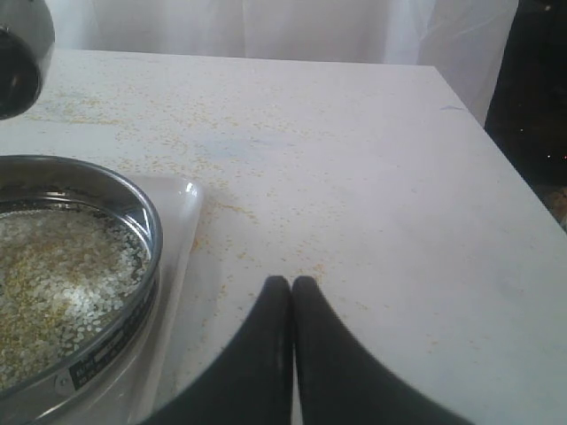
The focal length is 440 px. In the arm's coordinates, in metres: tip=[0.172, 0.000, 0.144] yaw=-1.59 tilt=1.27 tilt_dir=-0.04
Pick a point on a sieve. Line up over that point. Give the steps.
Sieve: at (146, 222)
Spot straight below the gripper: below the picture
Error right in the picture ≈ -0.087 m
Error up in the picture ≈ 0.160 m
Picture right, in the arm's axes = (cos(yaw), sin(yaw)) = (cos(-1.59), sin(-1.59)) = (-0.019, -1.000)
Picture up, in the arm's axes = (-sin(yaw), cos(yaw)) = (1.000, -0.019)
Move = error right * picture right + error up * picture up = -0.087 * (-0.019, -1.000) + 0.160 * (1.000, -0.019) = (0.162, 0.084) m
New position = tip + move = (0.172, 0.000) + (0.162, 0.084) = (0.334, 0.084) m
Distance to move = sqrt(0.162^2 + 0.084^2) = 0.182 m
Lined up before moving (within 0.02 m)? 0.182 >= 0.02, so no
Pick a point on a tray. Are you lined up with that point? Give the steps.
Tray: at (182, 240)
Spot straight below the gripper: below the picture
Error right in the picture ≈ -0.067 m
Error up in the picture ≈ 0.181 m
Picture right, in the arm's axes = (cos(yaw), sin(yaw)) = (cos(-1.59), sin(-1.59)) = (-0.019, -1.000)
Picture up, in the arm's axes = (-sin(yaw), cos(yaw)) = (1.000, -0.019)
Move = error right * picture right + error up * picture up = -0.067 * (-0.019, -1.000) + 0.181 * (1.000, -0.019) = (0.182, 0.064) m
New position = tip + move = (0.172, 0.000) + (0.182, 0.064) = (0.354, 0.064) m
Distance to move = sqrt(0.182^2 + 0.064^2) = 0.193 m
Lined up (within 0.02 m)? 0.193 >= 0.02, so no
